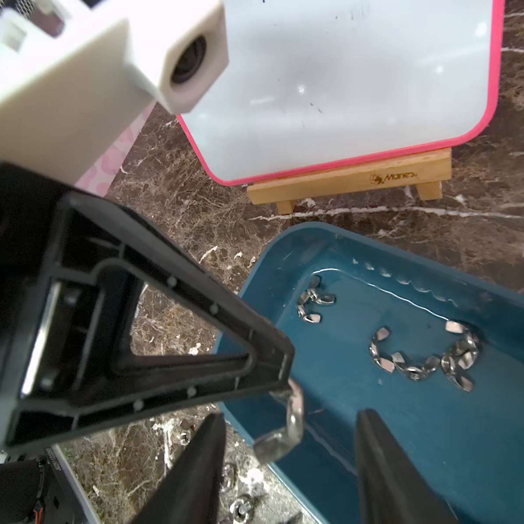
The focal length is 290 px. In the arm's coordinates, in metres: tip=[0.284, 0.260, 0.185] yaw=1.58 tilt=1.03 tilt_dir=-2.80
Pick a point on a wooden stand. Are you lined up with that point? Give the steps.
Wooden stand: at (422, 170)
Where the gripper would land if lowered vertically: (307, 430)
Gap right in the image ≈ 0.064 m
Gap up in the image ≈ 0.169 m
Image right, in the arm's axes = (cos(yaw), sin(yaw)) = (cos(1.58), sin(1.58)) = (-0.009, 1.000)
Image up, in the arm's axes = (-sin(yaw), cos(yaw)) = (-1.000, -0.009)
Move = gap right * image right + gap up * image up = 0.064 * (-0.009, 1.000) + 0.169 * (-1.000, -0.009) = (-0.170, 0.062) m
Goal = tip + move = (0.284, 0.260) + (-0.170, 0.062) = (0.114, 0.322) m
Length of the move = sqrt((-0.170)^2 + 0.062^2) = 0.181 m
Lined up (within 0.02 m)? 0.181 >= 0.02, so no
